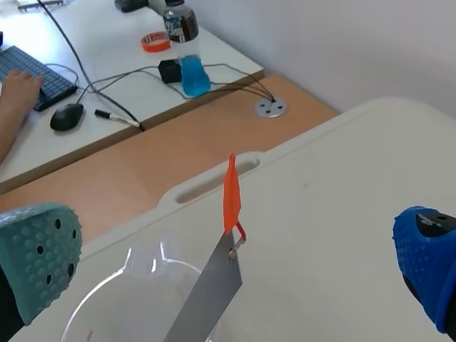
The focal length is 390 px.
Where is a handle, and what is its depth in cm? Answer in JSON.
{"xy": [190, 191], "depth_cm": 42.7}
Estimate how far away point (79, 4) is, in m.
1.42
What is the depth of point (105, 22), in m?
1.28
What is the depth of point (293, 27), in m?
0.84
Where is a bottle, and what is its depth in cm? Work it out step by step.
Pixel: (181, 22)
Opposite edges: (172, 47), (197, 40)
Apparent size = sqrt((197 - 172)^2 + (47 - 40)^2) = 26 px
Real size ≈ 5.8 cm
Depth = focal length * real size / apparent size = 390 * 5.8 / 26 = 87.0 cm
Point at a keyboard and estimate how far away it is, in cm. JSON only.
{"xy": [56, 87], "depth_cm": 98.7}
